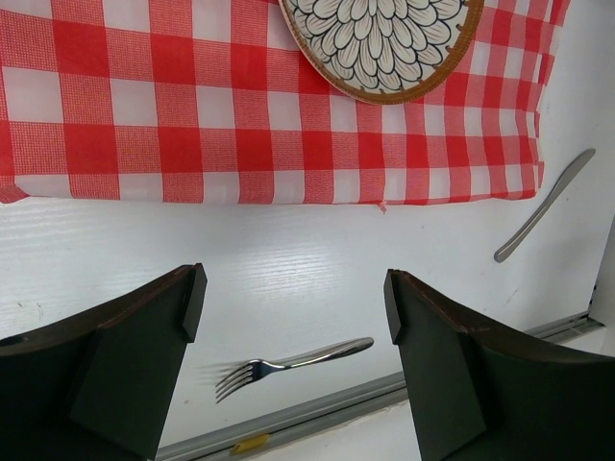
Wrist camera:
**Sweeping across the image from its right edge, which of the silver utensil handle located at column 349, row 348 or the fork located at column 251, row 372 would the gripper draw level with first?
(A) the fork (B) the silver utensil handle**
B

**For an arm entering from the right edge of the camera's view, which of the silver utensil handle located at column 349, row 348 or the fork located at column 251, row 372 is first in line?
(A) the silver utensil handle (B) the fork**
A

